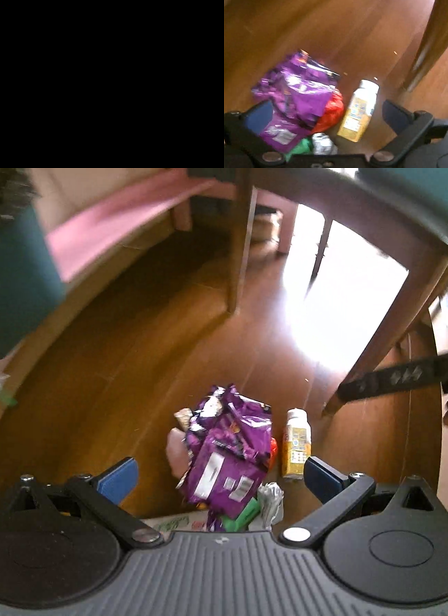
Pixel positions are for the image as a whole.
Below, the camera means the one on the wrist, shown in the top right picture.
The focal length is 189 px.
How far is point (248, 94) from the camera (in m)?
0.531
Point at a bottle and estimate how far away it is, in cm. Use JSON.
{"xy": [358, 111], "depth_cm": 38.6}
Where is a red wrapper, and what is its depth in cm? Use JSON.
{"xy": [330, 115], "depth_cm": 39.0}
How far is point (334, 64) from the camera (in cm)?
48.7
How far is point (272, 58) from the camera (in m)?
0.551
